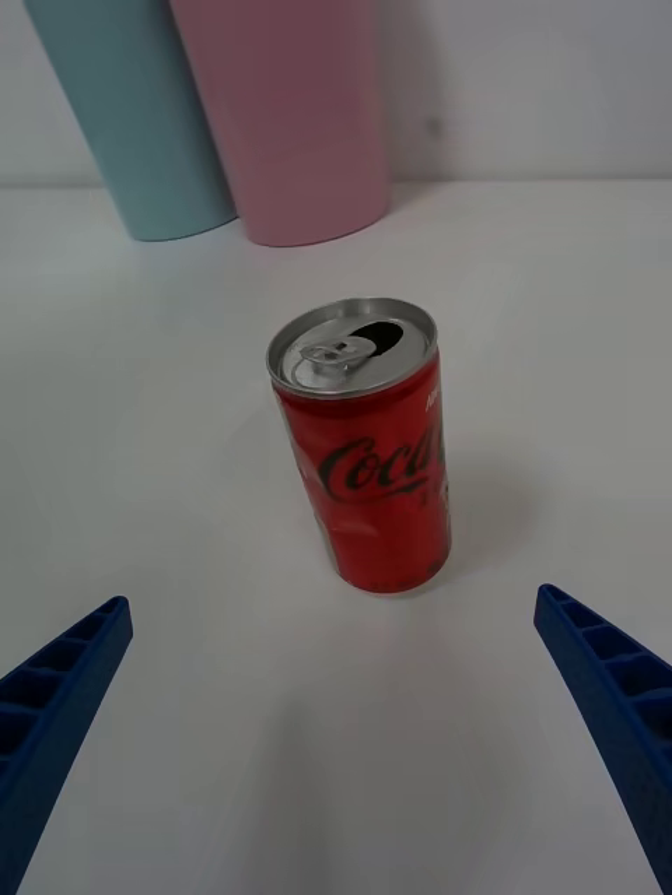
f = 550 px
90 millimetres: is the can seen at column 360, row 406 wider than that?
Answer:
no
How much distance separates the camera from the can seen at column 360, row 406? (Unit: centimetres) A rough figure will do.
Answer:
15 centimetres
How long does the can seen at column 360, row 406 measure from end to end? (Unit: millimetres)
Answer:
110 millimetres
